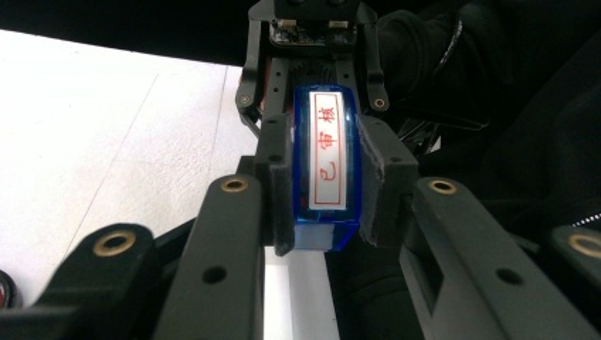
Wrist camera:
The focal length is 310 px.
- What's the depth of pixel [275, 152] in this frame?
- About 3.4 inches
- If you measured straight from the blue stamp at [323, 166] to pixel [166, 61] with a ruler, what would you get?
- About 18.2 inches
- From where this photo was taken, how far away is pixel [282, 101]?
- About 6.3 inches
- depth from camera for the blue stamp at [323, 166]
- About 3.5 inches
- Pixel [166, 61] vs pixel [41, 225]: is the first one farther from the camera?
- Yes
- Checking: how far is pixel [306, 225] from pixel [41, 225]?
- About 9.7 inches
